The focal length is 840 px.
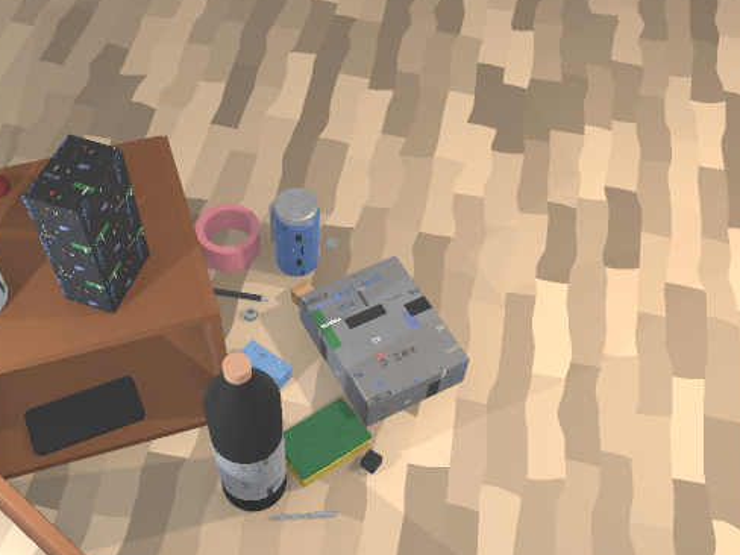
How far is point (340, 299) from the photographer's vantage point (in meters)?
1.234

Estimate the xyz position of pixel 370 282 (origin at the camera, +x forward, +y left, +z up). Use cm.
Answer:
(125.5, 0.0, -0.9)

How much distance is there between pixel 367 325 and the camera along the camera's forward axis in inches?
47.62

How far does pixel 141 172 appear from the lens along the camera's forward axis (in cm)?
109.0

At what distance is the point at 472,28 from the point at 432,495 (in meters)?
0.993

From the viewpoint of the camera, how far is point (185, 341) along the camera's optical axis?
1.234 m

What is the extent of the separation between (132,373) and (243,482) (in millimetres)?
281

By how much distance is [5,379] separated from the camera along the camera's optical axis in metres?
1.179

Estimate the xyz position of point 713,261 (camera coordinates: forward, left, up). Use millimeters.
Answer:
(1399, -559, 24)

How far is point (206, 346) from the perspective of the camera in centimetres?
123.1

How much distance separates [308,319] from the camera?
1238 mm

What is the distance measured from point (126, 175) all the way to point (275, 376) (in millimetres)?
404

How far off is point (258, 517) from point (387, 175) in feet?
2.129

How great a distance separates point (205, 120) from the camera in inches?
60.24
